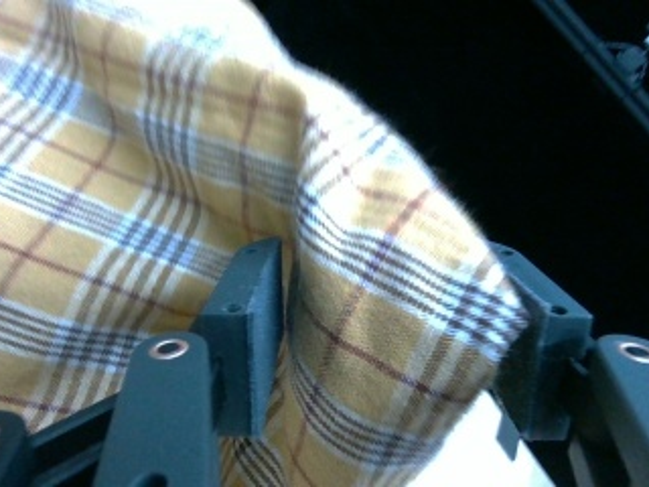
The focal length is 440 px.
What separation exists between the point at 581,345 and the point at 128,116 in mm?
107

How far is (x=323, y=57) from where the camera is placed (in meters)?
1.250

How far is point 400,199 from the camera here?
0.080 metres

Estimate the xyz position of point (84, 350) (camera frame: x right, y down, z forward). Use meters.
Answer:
(-0.058, 0.026, 0.108)

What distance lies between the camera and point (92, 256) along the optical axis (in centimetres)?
11.1

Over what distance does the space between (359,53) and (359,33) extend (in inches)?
2.12

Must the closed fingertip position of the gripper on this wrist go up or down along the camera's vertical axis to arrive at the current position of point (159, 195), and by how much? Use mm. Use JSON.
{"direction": "up", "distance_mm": 19}

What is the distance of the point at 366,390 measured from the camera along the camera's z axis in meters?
0.074

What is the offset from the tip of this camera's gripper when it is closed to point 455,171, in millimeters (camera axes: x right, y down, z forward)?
(310, -185, 963)

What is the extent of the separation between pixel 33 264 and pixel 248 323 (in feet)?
0.218

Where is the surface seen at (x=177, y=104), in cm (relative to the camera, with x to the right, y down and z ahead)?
(-3.3, -3.1, 9.8)

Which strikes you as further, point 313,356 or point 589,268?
point 589,268

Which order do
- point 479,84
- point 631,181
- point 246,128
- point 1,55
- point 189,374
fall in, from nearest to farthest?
point 189,374, point 246,128, point 1,55, point 631,181, point 479,84

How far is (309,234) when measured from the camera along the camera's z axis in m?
0.083

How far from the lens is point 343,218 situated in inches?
3.16

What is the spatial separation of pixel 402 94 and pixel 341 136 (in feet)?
3.688

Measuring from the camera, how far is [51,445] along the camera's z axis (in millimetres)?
60

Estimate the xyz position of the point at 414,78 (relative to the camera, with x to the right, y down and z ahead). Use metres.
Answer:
(0.230, -0.421, 1.113)

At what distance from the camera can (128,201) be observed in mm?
122

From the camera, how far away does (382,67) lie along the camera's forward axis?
1.157 metres

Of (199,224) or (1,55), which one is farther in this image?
(1,55)

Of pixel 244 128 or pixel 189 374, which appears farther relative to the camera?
pixel 244 128

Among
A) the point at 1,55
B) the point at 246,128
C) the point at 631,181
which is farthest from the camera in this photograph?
the point at 631,181

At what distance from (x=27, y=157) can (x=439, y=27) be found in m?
1.138

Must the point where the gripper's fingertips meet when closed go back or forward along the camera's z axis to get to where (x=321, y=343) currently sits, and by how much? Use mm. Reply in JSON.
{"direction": "back", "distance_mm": 33}

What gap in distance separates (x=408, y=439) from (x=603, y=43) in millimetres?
1116

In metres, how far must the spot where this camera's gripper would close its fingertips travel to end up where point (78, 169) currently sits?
0.086
